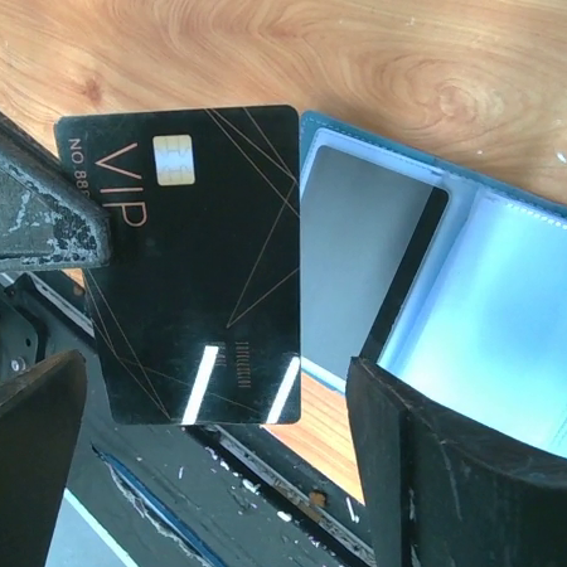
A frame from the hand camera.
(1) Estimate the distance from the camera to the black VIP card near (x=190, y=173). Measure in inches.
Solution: 5 inches
